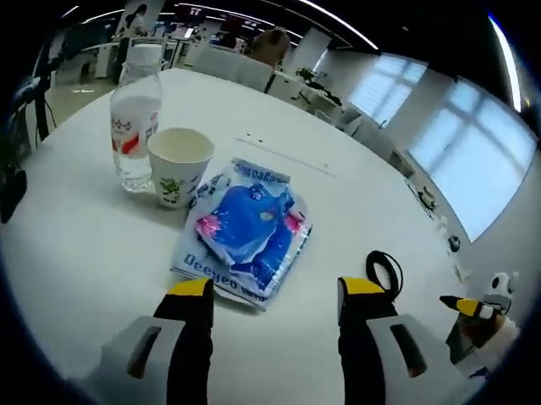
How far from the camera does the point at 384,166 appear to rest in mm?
986

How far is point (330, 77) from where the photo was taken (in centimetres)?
443.4

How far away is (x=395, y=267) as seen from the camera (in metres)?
0.32

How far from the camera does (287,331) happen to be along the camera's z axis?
0.16 m

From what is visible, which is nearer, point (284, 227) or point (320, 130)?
point (284, 227)

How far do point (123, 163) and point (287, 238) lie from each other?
0.22m

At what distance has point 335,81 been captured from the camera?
13.591 feet

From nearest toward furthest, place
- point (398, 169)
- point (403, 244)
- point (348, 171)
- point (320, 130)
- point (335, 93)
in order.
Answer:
1. point (403, 244)
2. point (348, 171)
3. point (320, 130)
4. point (398, 169)
5. point (335, 93)

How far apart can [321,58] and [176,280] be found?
6.36m

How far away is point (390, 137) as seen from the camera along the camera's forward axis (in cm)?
239.4

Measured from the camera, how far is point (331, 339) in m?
0.17

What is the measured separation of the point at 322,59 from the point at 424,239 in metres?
6.05

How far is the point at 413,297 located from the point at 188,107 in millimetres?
746

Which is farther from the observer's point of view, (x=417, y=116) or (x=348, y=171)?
(x=417, y=116)

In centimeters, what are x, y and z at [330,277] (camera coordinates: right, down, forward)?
(8.7, 11.0, 23.7)

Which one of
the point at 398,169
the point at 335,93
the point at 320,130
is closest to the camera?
the point at 320,130

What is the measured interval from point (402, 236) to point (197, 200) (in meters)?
0.57

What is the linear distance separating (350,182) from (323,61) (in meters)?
5.95

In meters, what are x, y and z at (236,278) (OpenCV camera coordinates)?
(-0.033, 0.071, 0.156)

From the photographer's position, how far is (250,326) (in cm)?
15.1

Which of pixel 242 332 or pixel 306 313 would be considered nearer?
pixel 242 332

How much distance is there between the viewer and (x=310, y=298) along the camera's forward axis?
201mm

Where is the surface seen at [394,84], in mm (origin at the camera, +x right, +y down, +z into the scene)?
(2396, -2312, 2294)
